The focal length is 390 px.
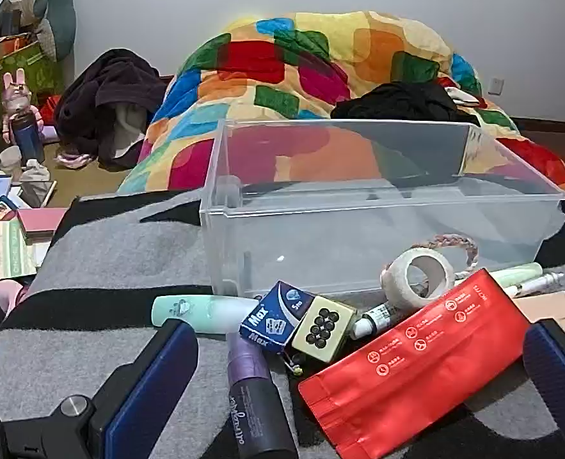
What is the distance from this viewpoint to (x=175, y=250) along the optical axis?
0.308 metres

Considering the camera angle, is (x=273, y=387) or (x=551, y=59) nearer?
(x=273, y=387)

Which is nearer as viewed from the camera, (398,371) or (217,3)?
(398,371)

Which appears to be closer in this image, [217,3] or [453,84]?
[453,84]

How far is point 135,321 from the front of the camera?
0.246 m

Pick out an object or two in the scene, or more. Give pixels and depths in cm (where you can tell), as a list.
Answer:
- purple spray can (259,412): 16.9 cm
- red pouch (419,367): 18.3 cm
- clear plastic bin (297,208)
- colourful quilt (310,61): 88.6 cm
- blue Max box (275,316): 22.1 cm
- tape roll (419,275): 22.2 cm

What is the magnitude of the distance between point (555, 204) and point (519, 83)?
2.099 meters

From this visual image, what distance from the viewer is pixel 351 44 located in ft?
2.960

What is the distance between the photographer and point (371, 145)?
14.52 inches

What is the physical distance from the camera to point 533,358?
0.282 ft

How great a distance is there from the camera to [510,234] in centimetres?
25.4

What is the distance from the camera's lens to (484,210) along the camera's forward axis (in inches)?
9.32

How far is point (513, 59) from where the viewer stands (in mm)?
1721

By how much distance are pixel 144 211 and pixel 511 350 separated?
0.319m

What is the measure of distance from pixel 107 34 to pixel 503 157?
1.869 meters

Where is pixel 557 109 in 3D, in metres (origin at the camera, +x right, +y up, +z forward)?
(1.671, 0.747, 1.911)

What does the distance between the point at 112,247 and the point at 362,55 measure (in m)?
0.823

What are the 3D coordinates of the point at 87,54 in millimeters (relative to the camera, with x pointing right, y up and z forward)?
(-1006, 822, 1635)
